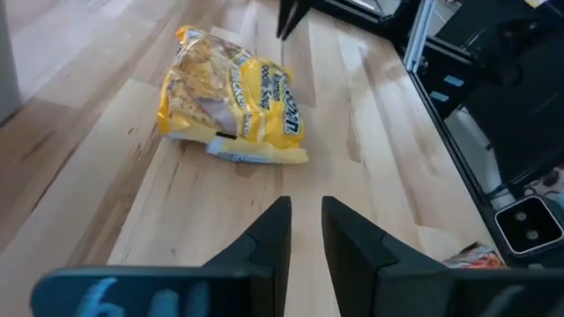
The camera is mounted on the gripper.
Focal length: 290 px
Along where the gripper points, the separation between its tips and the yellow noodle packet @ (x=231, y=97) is 11 centimetres.
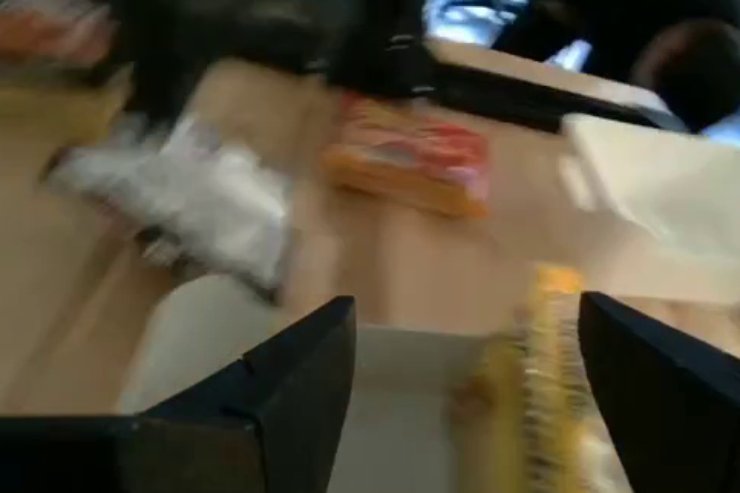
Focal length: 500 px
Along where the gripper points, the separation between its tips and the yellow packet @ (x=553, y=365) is 7 centimetres.
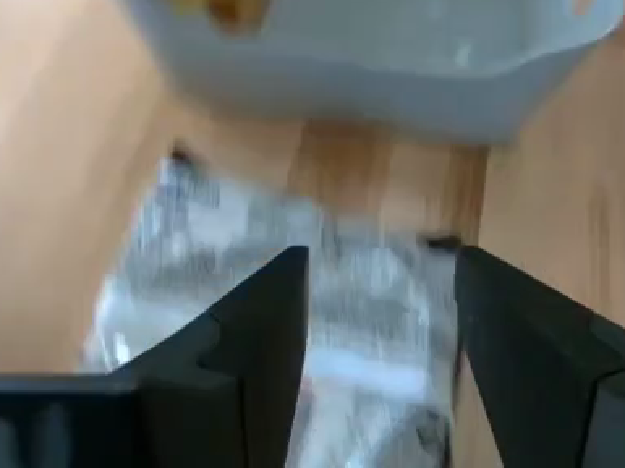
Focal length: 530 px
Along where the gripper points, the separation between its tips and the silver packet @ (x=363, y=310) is 6 centimetres.
